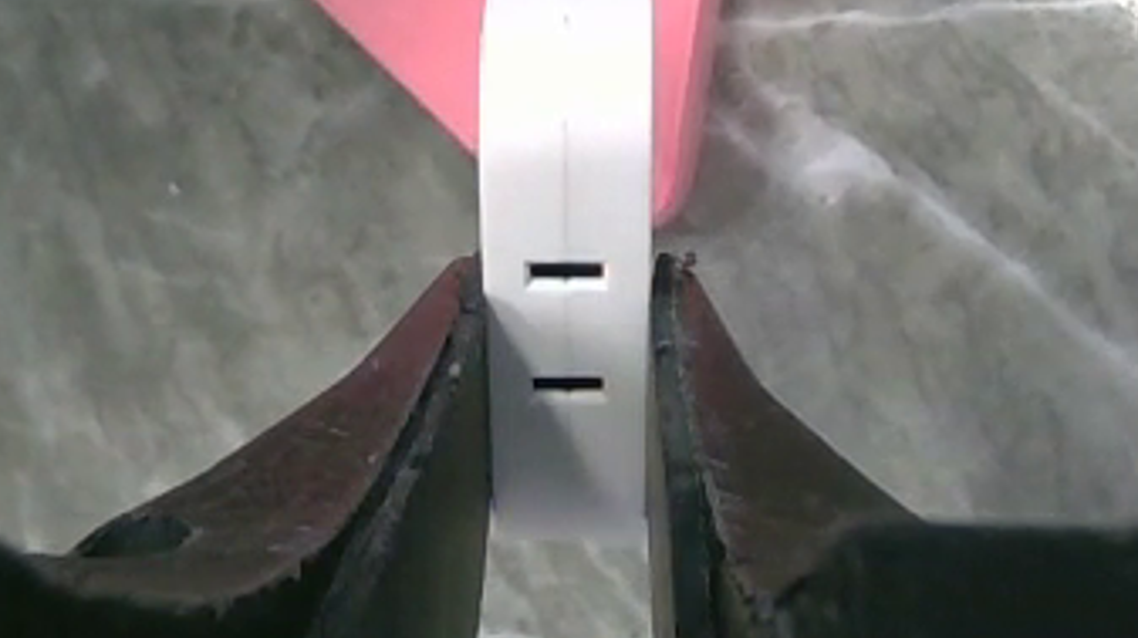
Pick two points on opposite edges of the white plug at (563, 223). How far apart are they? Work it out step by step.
Actual size ~ 1.6 cm
Endpoints: (479, 221), (648, 225)
Size in pixels = sqrt((648 - 479)**2 + (225 - 221)**2) = 169 px
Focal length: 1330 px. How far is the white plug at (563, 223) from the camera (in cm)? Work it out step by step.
Distance from the camera = focal length * actual size / size in pixels = 1330 * 1.6 / 169 = 12.6 cm
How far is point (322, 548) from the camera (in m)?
0.071
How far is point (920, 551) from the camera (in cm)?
3.4
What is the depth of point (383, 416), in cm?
9.6
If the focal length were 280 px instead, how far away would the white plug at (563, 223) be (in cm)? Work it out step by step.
Distance from the camera = focal length * actual size / size in pixels = 280 * 1.6 / 169 = 2.7 cm
